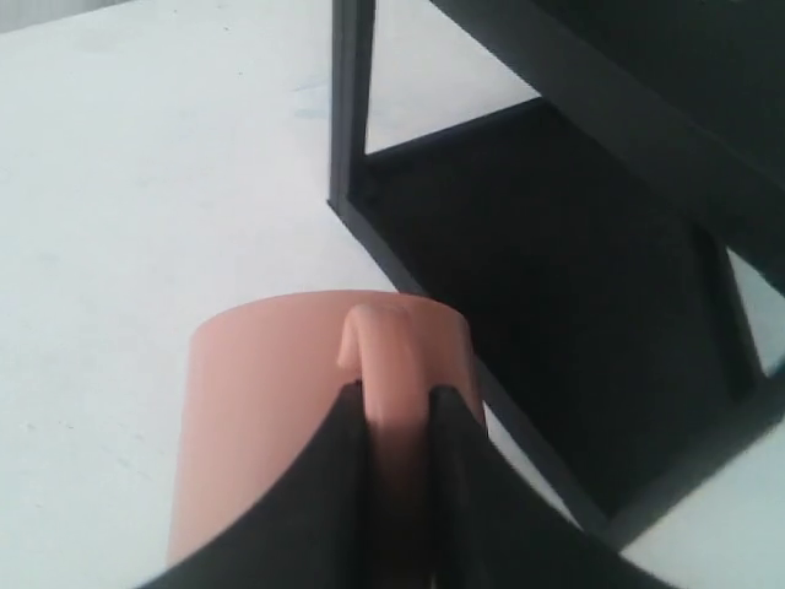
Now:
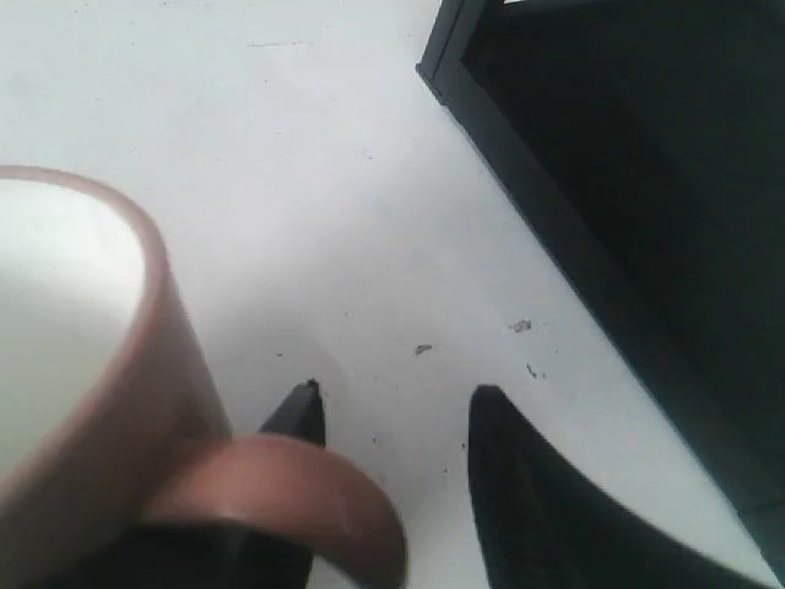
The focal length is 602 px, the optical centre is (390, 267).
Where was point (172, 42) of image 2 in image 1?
[157, 209]
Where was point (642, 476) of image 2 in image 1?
hidden
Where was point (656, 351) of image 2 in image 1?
[495, 386]
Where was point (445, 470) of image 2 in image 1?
hidden
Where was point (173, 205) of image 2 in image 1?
[155, 321]
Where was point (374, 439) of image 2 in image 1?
hidden
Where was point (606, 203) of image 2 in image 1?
[462, 283]
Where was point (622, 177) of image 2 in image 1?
[477, 263]
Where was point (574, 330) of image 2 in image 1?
hidden
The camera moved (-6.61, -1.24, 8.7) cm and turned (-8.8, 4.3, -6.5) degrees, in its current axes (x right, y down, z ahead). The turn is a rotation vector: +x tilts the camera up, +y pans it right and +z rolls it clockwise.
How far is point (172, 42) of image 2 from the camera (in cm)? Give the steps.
Match in image 1: (157, 209)
Lens distortion: small
Corrected for the turn = (157, 209) rotated by (8.8, -4.3, 6.5) degrees = (109, 79)
Parallax in x = 109 - 172 = -63 px
Pixels from centre = 109 - 390 = -281 px
Depth = (focal length * move right - pixels from centre * move ahead) / parallax = (602 * (-6.61) - (-281) * 8.7) / (-63) = (-3979.22 - (-2444.7)) / (-63) = -1534.52 / (-63) = 24.4 cm
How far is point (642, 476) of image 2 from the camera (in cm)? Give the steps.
Match in image 1: hidden, so can't triangulate
Depth by eye ≈ 19.7 cm
